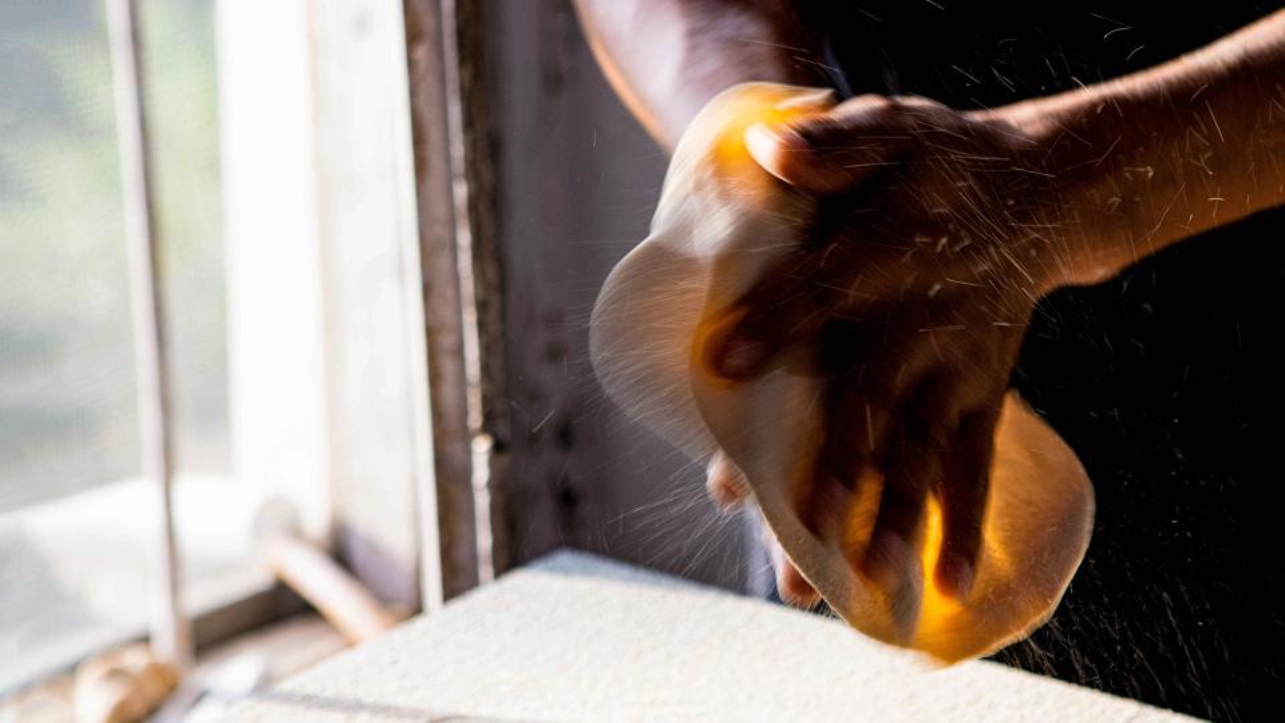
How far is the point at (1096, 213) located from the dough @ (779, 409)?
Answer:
About 141mm.
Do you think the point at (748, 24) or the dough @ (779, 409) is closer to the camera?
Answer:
The dough @ (779, 409).
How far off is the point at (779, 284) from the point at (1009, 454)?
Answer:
About 115mm.
